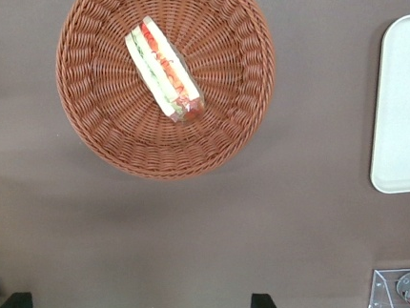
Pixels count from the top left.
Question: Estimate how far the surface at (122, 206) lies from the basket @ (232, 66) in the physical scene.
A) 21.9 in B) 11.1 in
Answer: B

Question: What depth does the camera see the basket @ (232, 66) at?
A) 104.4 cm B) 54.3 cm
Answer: B

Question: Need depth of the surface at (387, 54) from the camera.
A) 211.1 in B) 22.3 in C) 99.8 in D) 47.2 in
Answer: B

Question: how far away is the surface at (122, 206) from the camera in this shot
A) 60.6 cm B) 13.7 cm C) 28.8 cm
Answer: A

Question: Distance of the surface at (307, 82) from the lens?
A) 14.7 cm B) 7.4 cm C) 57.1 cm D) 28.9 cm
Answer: C

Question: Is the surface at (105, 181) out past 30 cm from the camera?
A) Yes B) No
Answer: A

